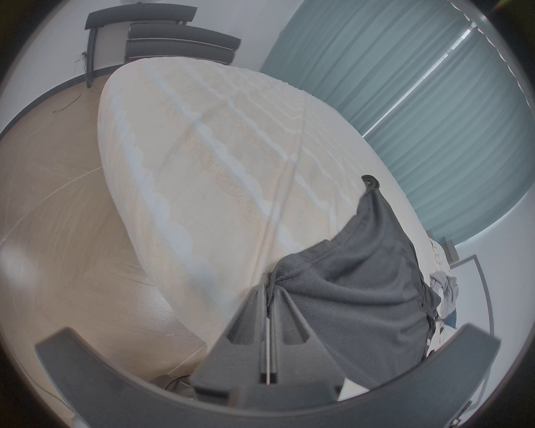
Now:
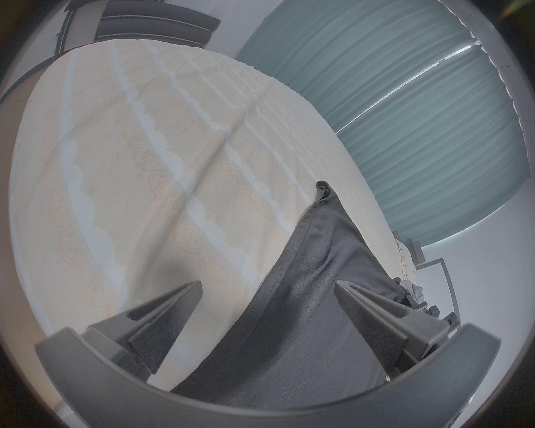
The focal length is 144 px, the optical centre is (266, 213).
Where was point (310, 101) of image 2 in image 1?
[335, 108]
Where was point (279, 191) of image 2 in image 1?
[338, 179]
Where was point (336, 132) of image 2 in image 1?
[363, 136]
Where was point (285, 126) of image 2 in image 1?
[327, 133]
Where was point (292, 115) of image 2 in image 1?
[328, 124]
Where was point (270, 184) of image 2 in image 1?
[332, 173]
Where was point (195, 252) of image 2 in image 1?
[307, 204]
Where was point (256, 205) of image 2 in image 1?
[328, 185]
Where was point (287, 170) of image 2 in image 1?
[339, 165]
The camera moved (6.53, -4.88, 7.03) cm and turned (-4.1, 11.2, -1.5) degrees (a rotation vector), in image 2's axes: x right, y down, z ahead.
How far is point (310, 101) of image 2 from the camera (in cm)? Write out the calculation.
Same point in image 1: (335, 108)
Lens distortion: too large to triangulate
Depth ~ 121.7 cm
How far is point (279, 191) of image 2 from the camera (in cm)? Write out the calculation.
Same point in image 1: (338, 179)
Lens distortion: too large to triangulate
Depth ~ 18.4 cm
